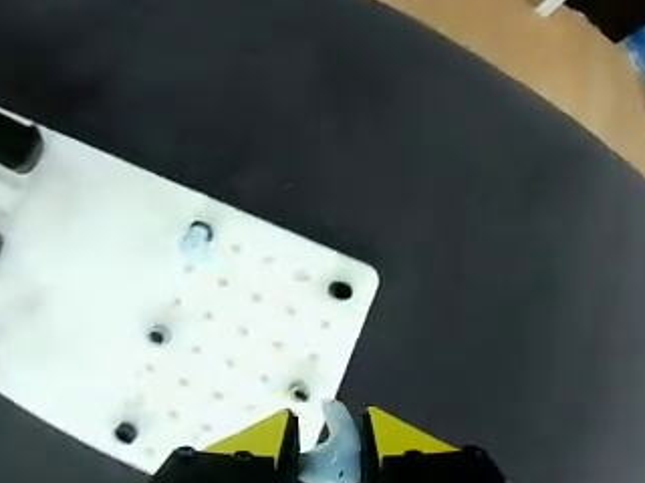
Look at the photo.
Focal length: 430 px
Point (289, 37) sits 25.5 cm from the camera.
As for point (438, 143) and point (535, 19), the farther away is point (535, 19).
The photo places point (67, 373) at a depth of 19.9 cm.
From the lens, point (31, 421) is about 19.5 cm away.
Relative to the camera, point (430, 302) sits at a depth of 24.5 cm.
The camera is separated from point (561, 45) by 126.1 cm.
Point (31, 421) lies at a distance from point (561, 45) of about 170.4 cm.
